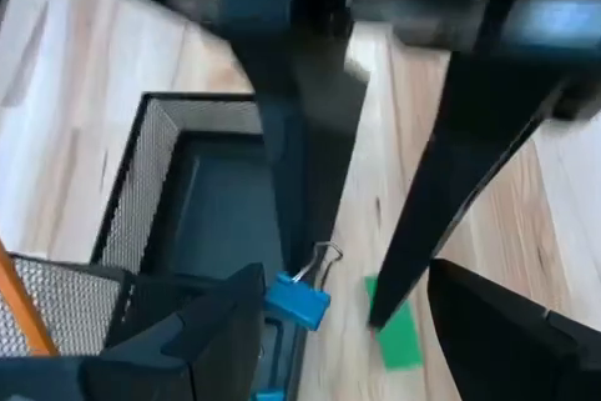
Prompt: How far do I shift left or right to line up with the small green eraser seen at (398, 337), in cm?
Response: right 3.4 cm

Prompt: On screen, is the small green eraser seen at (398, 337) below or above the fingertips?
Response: below

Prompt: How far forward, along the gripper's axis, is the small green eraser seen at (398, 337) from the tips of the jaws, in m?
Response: about 0.077 m

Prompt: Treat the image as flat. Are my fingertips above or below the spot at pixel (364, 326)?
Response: above

